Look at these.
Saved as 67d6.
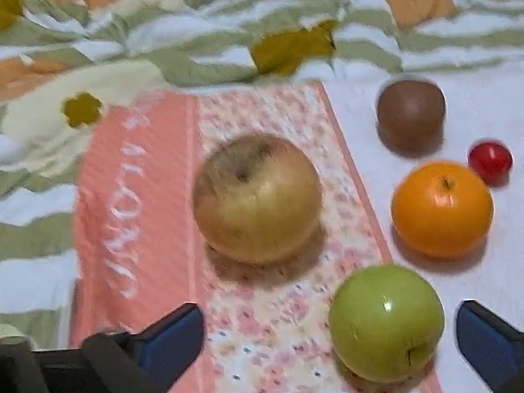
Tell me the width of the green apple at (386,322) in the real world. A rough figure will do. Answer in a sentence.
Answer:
The real width of the green apple at (386,322) is roughly 5 centimeters.
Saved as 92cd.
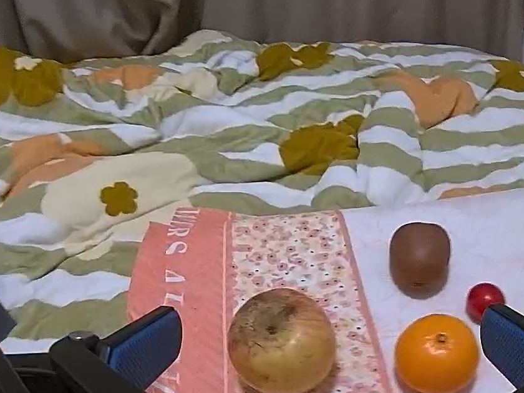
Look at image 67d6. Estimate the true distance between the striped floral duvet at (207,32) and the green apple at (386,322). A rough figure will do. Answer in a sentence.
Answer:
The segment joining the striped floral duvet at (207,32) and the green apple at (386,322) has a length of 79 centimeters.
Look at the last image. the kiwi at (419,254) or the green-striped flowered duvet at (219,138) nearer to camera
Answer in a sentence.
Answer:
Between the green-striped flowered duvet at (219,138) and the kiwi at (419,254), the nearer to the camera turns out to be the kiwi.
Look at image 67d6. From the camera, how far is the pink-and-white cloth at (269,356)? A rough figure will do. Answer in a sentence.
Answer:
The pink-and-white cloth at (269,356) is at a depth of 22 centimeters.
